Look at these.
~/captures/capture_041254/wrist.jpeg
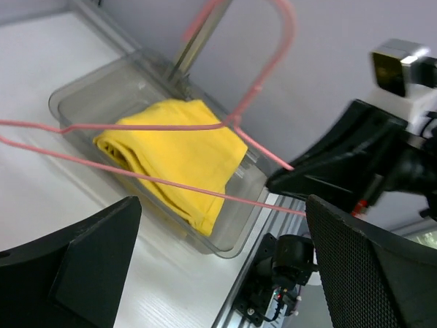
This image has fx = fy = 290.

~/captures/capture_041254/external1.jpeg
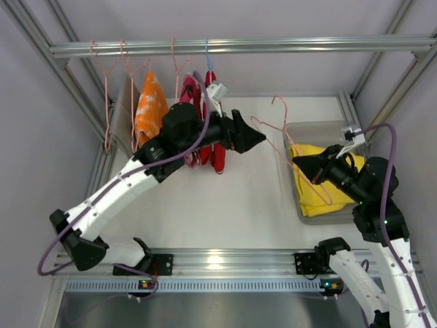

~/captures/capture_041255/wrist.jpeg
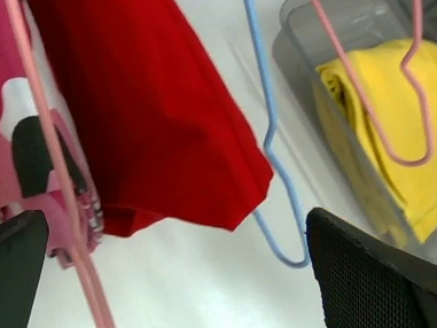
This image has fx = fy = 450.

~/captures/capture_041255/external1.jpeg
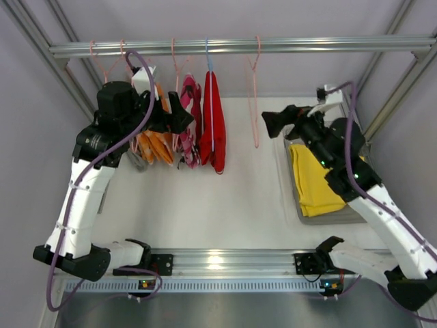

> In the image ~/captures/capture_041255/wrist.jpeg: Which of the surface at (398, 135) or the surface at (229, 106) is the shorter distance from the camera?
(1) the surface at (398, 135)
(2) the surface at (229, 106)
(2)
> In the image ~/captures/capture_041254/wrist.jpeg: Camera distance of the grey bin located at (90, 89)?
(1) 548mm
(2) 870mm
(1)
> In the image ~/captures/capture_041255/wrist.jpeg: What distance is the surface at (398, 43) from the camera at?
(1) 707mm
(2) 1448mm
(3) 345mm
(1)
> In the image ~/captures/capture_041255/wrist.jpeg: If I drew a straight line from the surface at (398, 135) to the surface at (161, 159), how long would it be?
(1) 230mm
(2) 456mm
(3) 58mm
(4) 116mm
(2)
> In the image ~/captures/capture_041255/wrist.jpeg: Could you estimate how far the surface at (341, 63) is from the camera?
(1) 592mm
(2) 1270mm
(1)
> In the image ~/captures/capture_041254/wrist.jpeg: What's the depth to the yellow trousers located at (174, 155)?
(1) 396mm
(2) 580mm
(2)
